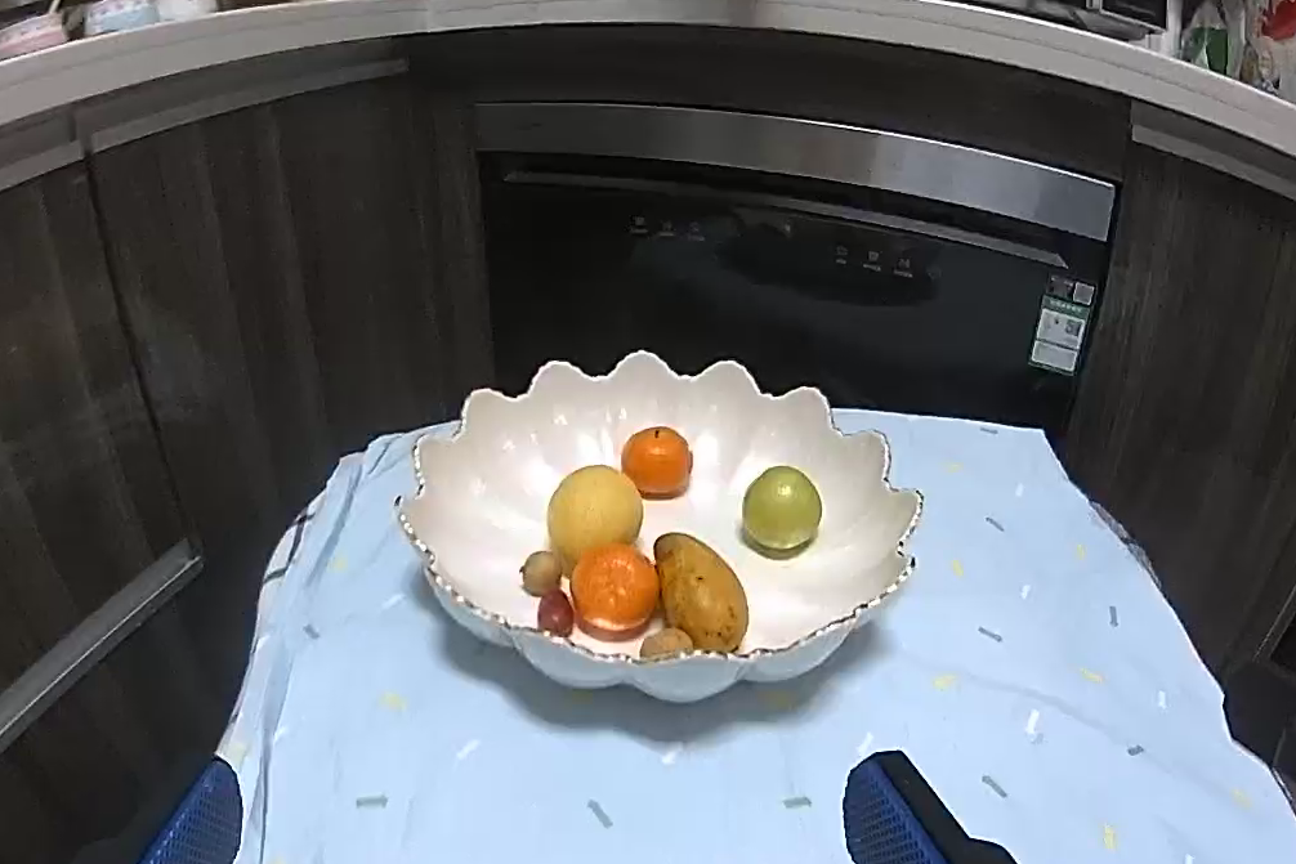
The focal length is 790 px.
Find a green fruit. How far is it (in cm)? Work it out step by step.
Pixel: (783, 509)
Endpoints: (782, 466), (782, 551)
Size in pixels = 551 - 466 = 85 px
Physical size ≈ 4.9 cm
Depth = focal length * physical size / size in pixels = 790 * 4.9 / 85 = 45.5 cm
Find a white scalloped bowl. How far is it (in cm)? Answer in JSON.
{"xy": [490, 474], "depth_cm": 48.4}
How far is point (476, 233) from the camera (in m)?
0.77
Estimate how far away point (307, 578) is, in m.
0.45
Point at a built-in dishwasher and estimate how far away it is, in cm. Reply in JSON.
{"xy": [862, 265], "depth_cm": 60.8}
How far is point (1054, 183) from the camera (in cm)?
47.9
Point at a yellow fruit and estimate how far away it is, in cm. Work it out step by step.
Pixel: (598, 509)
Endpoints: (549, 533), (636, 490)
Size in pixels = sqrt((636 - 549)^2 + (533 - 490)^2) = 97 px
Physical size ≈ 5.3 cm
Depth = focal length * physical size / size in pixels = 790 * 5.3 / 97 = 43.2 cm
